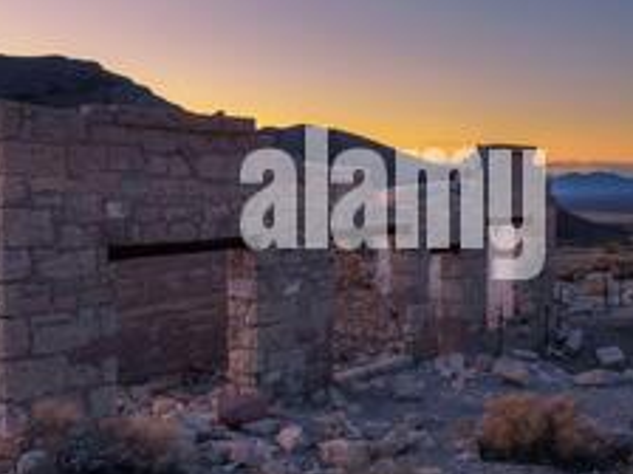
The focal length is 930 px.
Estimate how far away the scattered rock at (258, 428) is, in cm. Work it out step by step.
Endpoints: (242, 431), (280, 422)
Actual size ≈ 38.1 cm
Apparent size = √((280 - 242)² + (431 - 422)²) = 39 px
Depth = focal length × actual size / apparent size = 930 × 38.1 / 39 = 908.5 cm
